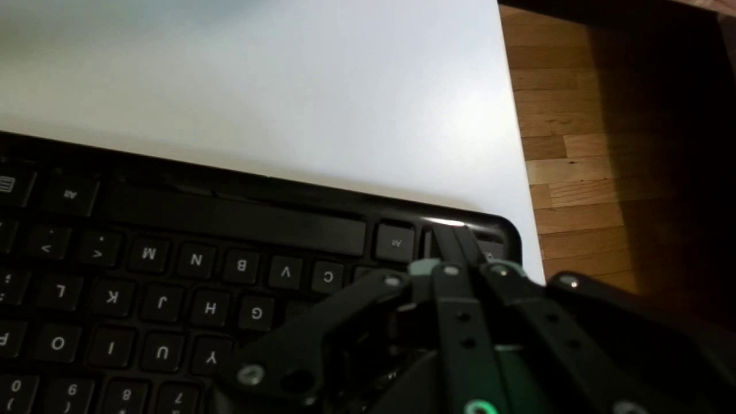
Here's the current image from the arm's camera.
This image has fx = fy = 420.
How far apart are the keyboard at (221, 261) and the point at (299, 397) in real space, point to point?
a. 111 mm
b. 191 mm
a.
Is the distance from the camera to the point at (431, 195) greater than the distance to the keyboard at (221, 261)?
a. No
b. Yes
b.
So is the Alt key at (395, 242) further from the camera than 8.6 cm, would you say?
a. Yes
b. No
a.
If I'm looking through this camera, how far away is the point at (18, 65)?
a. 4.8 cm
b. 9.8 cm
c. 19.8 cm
c.
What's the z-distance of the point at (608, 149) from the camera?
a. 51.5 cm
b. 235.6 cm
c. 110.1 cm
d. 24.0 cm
c.
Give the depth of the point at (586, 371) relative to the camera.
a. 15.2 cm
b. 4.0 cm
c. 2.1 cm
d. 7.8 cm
d.
